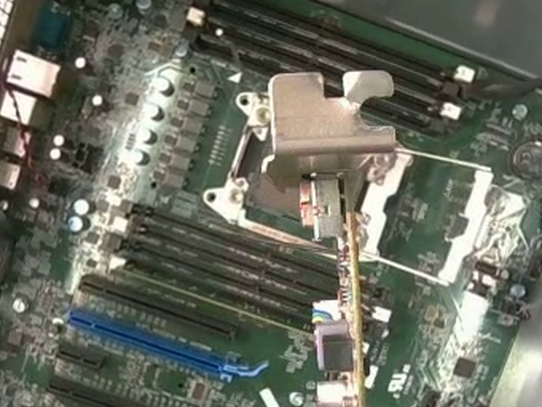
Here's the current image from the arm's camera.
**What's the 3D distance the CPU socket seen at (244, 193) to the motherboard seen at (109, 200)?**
7.5 cm

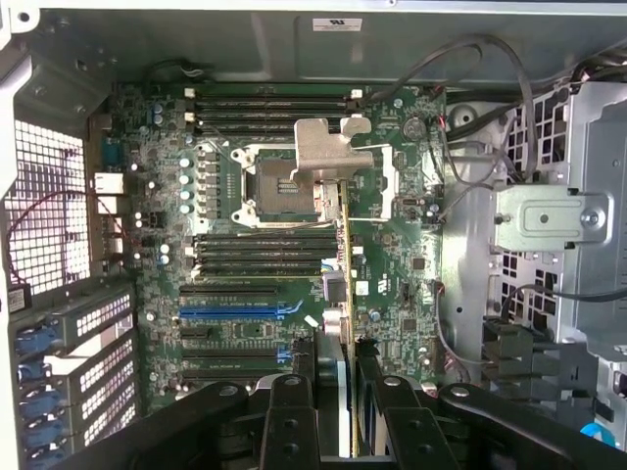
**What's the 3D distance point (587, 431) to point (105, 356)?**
37.7 cm

